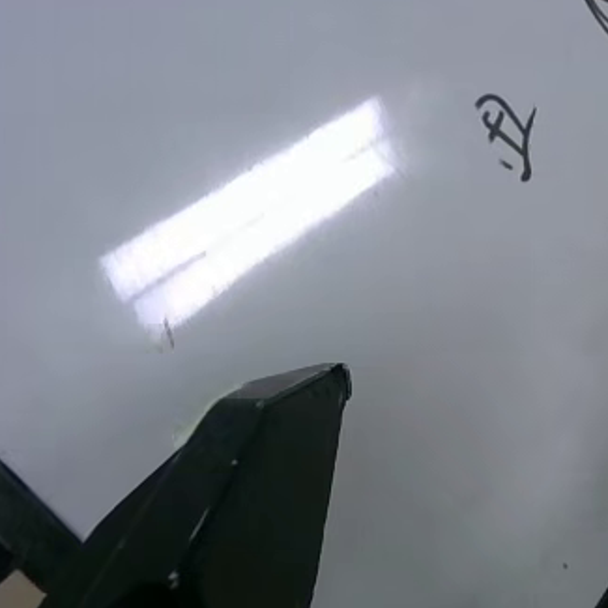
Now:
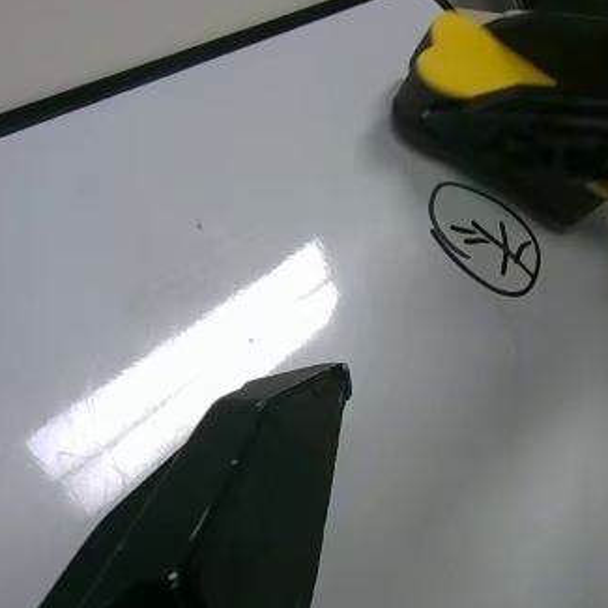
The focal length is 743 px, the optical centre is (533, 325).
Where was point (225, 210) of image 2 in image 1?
out of view
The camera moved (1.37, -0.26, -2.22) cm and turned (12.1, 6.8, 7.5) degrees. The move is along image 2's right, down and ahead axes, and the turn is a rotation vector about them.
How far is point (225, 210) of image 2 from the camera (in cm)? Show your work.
Match in image 1: out of view, so can't triangulate
Depth ≈ 21.0 cm
